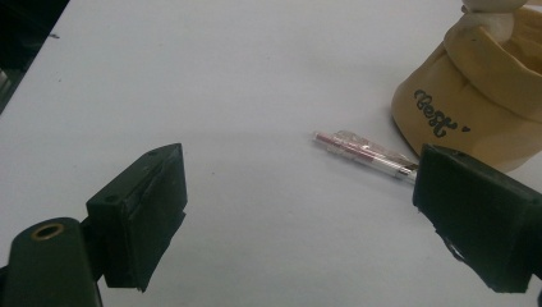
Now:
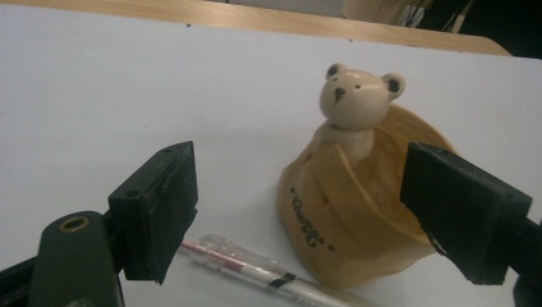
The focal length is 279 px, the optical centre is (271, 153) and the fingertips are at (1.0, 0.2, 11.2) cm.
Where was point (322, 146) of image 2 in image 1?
[460, 34]
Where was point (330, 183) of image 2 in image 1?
[470, 68]
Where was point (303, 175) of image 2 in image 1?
[434, 73]
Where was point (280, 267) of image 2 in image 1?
[406, 159]
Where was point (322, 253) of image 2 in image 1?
[453, 139]
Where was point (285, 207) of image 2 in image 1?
[405, 114]
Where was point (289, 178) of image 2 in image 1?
[411, 86]
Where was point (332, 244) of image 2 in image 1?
[467, 125]
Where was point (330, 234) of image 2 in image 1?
[465, 116]
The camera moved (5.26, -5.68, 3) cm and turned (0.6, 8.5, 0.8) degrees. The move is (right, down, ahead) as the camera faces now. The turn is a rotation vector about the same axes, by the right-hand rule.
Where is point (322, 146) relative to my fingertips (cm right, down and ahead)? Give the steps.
Same point in image 1: (460, 34)
Lens distortion: small
Corrected for the turn = (460, 34) rotated by (-0.6, -8.5, -0.8) degrees = (403, 45)
Parallax in y = 45 − 146 = -101 px
Pixels from centre = 45 − 153 = -108 px
Depth = (focal length × move down − pixels from centre × move ahead) ÷ parallax = (279 × (-5.68) − (-108) × 3) ÷ (-101) = (-1584.72 − (-324)) ÷ (-101) = -1260.72 ÷ (-101) = 12.5 cm
Right of the camera = (x − centre x) × depth ÷ focal length = (322 − 271) × 12.5 ÷ 279 = 2.3 cm
Down from the camera = (y − centre y) × depth ÷ focal length = (146 − 153) × 12.5 ÷ 279 = -0.3 cm
Offset = (right, down, depth) − fingertips = (2.3, -0.3, 12.5) − (1.0, 0.2, 11.2) = (1.3, -0.5, 1.3) cm
Is that point where the fingertips would close? maybe
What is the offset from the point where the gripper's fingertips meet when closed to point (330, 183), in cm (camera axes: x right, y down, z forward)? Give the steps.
Same point in image 1: (470, 68)
Lens distortion: small
Corrected for the turn = (470, 68) rotated by (-0.6, -8.5, -0.8) degrees = (412, 76)
Parallax in y = 76 − 183 = -107 px
Pixels from centre = 76 − 153 = -77 px
Depth = (focal length × move down − pixels from centre × move ahead) ÷ parallax = (279 × (-5.68) − (-77) × 3) ÷ (-107) = (-1584.72 − (-231)) ÷ (-107) = -1353.72 ÷ (-107) = 12.7 cm
Right of the camera = (x − centre x) × depth ÷ focal length = (330 − 271) × 12.7 ÷ 279 = 2.7 cm
Down from the camera = (y − centre y) × depth ÷ focal length = (183 − 153) × 12.7 ÷ 279 = 1.4 cm
Offset = (right, down, depth) − fingertips = (2.7, 1.4, 12.7) − (1.0, 0.2, 11.2) = (1.7, 1.2, 1.5) cm
Is that point where the fingertips would close? maybe
